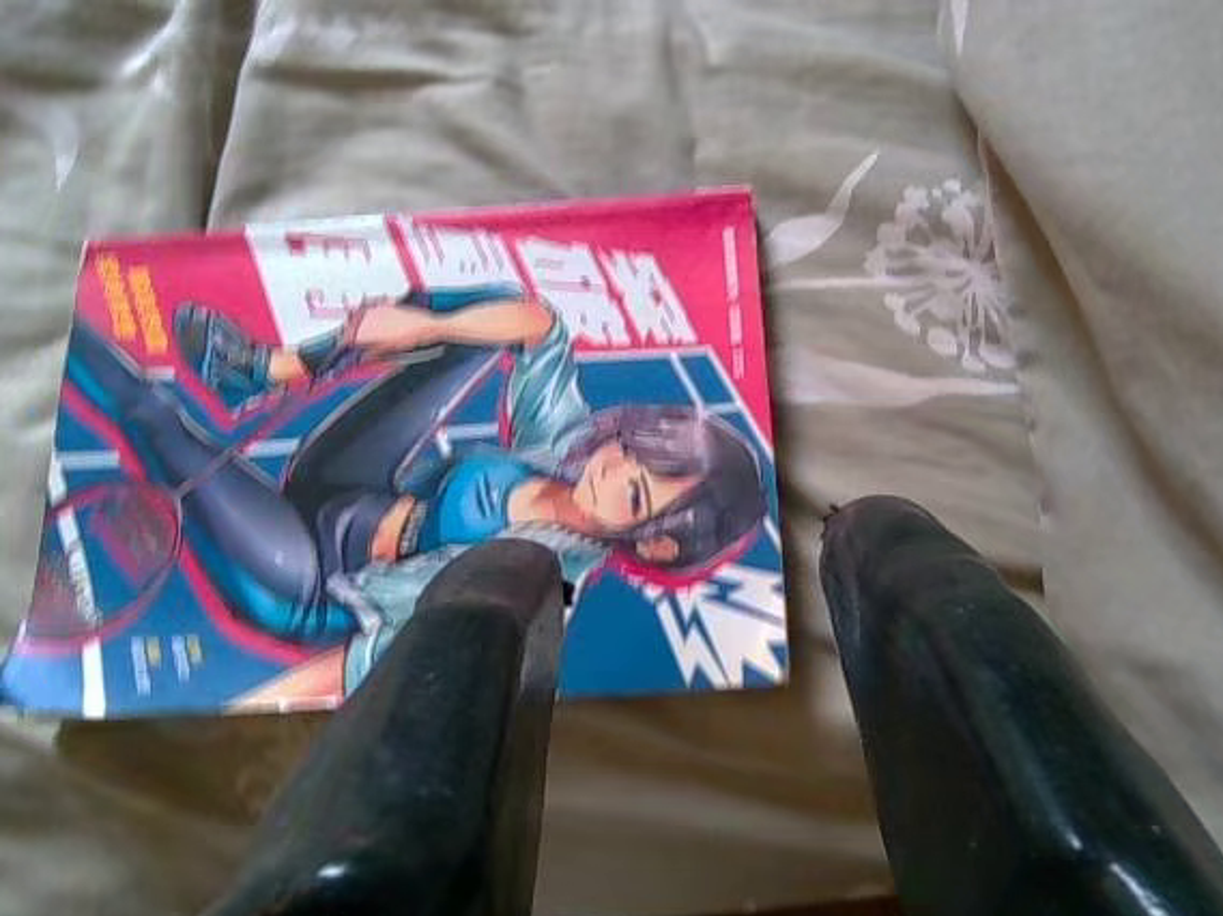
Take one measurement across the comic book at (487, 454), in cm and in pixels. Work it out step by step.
Physical size: about 20.3 cm
Endpoints: (47, 483), (770, 436)
Apparent size = sqrt((770 - 47)^2 + (483 - 436)^2) = 725 px
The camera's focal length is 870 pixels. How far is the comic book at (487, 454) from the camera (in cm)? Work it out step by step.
Distance = focal length * physical size / apparent size = 870 * 20.3 / 725 = 24.4 cm
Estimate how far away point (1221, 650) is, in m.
0.18
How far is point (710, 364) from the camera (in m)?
0.24
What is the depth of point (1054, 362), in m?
0.22
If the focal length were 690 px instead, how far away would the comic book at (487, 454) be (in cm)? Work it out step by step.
Distance = focal length * physical size / apparent size = 690 * 20.3 / 725 = 19.3 cm
